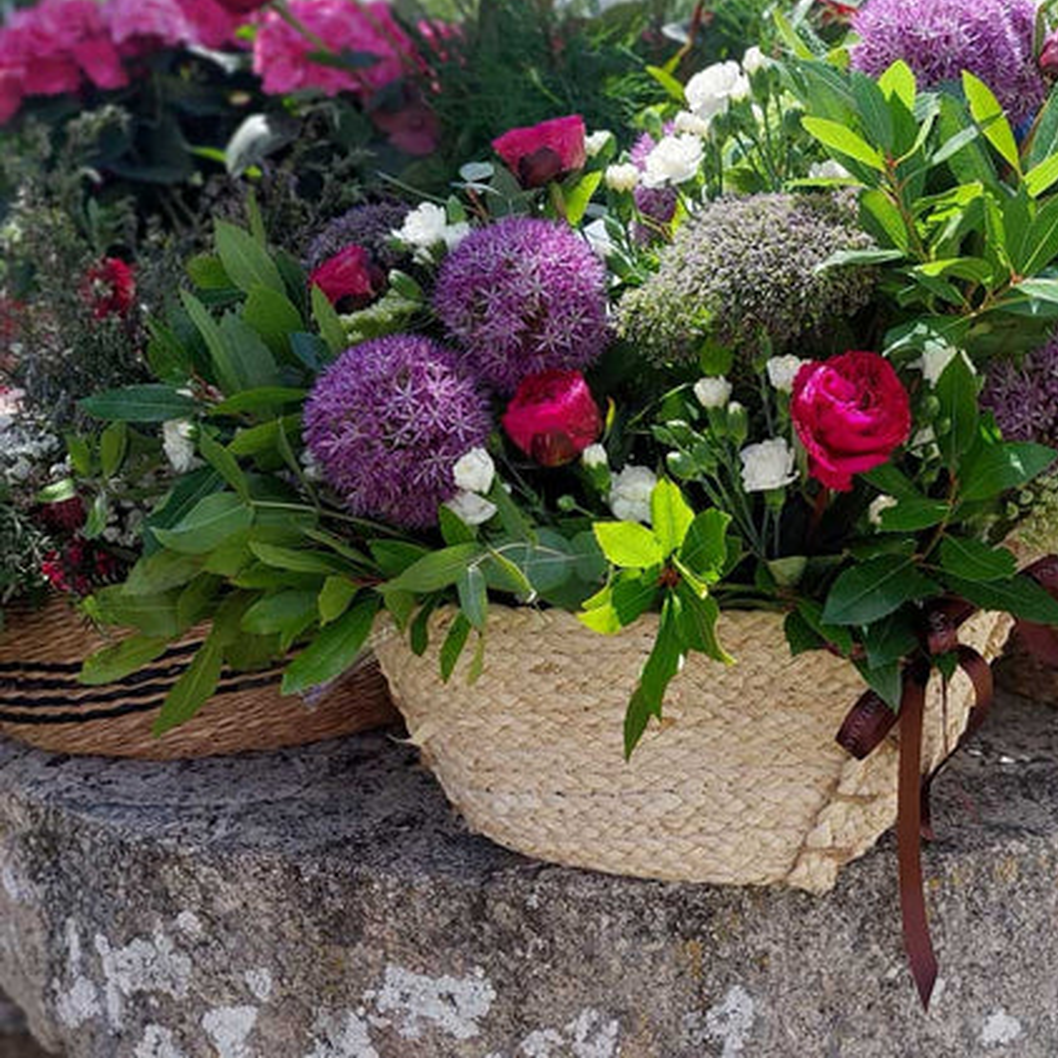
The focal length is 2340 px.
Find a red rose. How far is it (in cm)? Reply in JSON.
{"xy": [848, 414], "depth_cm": 115.1}
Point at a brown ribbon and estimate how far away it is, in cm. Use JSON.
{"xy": [916, 780], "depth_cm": 129.9}
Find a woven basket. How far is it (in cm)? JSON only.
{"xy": [683, 768], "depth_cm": 129.7}
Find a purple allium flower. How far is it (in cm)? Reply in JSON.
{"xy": [956, 36], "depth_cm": 129.0}
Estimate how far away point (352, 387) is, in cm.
121.5
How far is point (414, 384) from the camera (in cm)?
121.8
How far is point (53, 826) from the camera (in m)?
1.498
